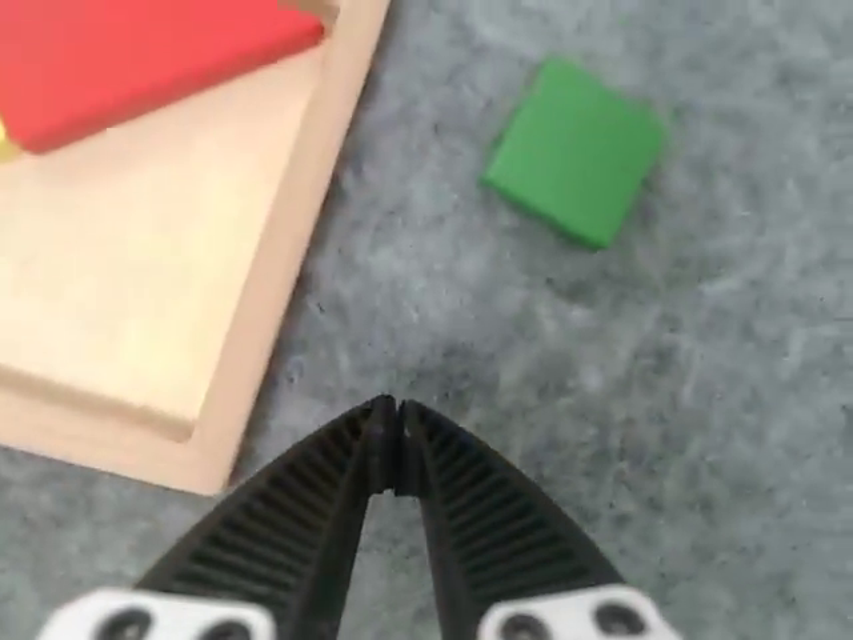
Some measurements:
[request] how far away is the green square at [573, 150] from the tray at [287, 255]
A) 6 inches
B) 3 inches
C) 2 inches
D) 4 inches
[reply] B) 3 inches
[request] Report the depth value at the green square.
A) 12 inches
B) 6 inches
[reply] B) 6 inches
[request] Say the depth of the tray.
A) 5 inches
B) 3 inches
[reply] A) 5 inches
